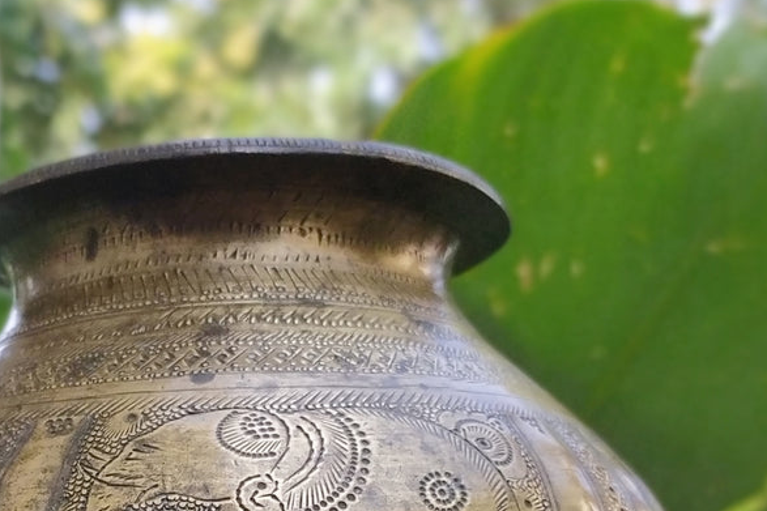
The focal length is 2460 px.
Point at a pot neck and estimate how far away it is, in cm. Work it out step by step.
Position in the image: (225, 248)
Endpoints: (3, 258), (452, 239)
Apparent size = sqrt((452 - 3)**2 + (258 - 239)**2) = 449 px
True size ~ 7.3 cm
Depth = focal length * true size / apparent size = 2460 * 7.3 / 449 = 40.0 cm
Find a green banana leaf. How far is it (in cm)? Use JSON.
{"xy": [695, 267], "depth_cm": 59.7}
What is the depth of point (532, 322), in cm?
58.6
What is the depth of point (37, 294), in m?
0.415
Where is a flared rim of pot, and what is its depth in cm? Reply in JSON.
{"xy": [213, 166], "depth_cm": 39.1}
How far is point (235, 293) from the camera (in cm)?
39.4
